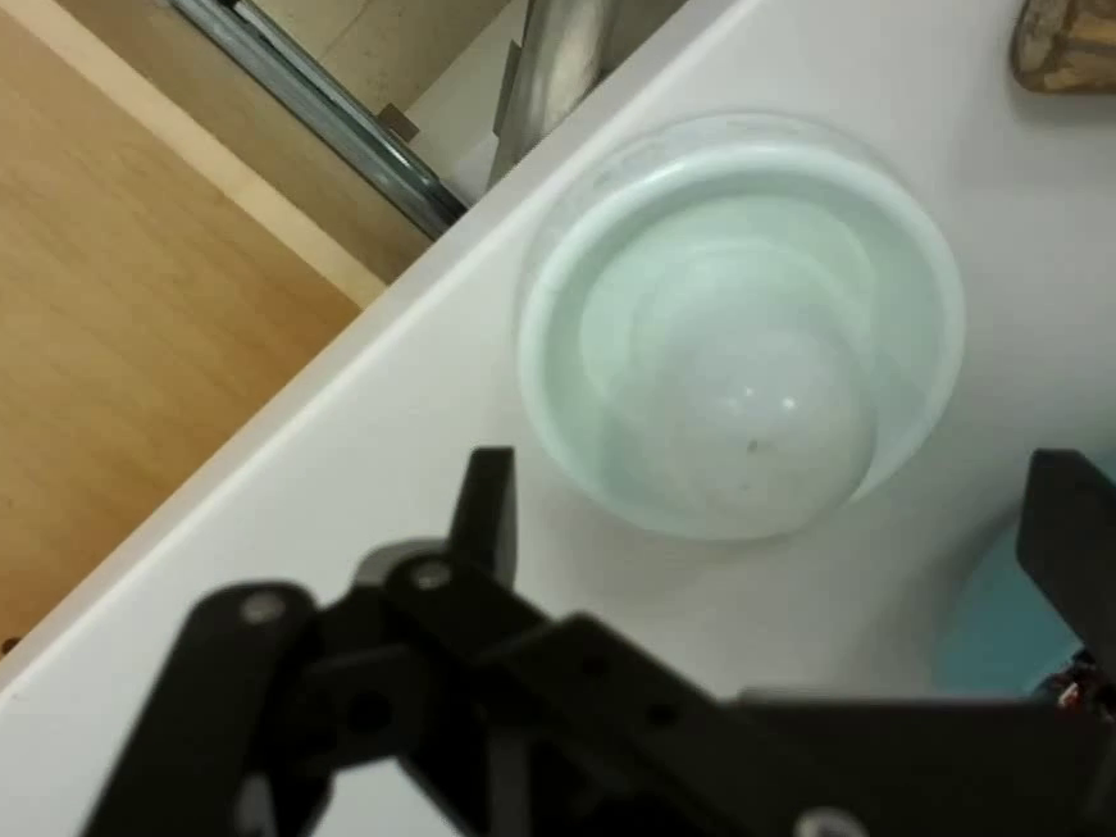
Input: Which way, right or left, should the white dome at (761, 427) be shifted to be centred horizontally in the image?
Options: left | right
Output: left
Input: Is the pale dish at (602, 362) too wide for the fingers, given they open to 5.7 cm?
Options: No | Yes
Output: Yes
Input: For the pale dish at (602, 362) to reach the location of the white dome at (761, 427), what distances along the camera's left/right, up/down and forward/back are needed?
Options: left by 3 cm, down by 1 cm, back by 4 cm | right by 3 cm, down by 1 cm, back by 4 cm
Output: right by 3 cm, down by 1 cm, back by 4 cm
